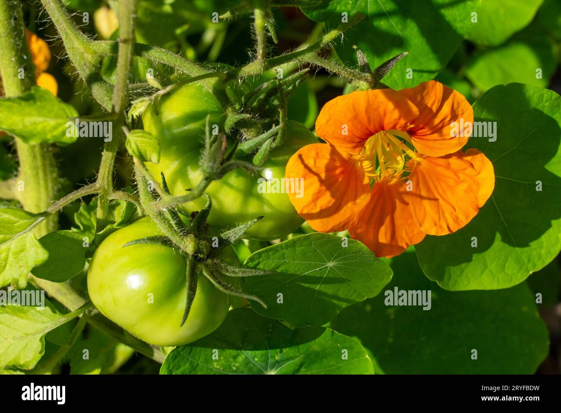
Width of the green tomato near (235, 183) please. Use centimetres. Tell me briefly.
4.9cm wide.
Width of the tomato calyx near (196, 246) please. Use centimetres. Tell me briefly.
4.3cm wide.
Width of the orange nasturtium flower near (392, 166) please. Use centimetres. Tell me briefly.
5.3cm wide.
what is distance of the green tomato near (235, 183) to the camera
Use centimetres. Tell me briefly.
20.8cm or so.
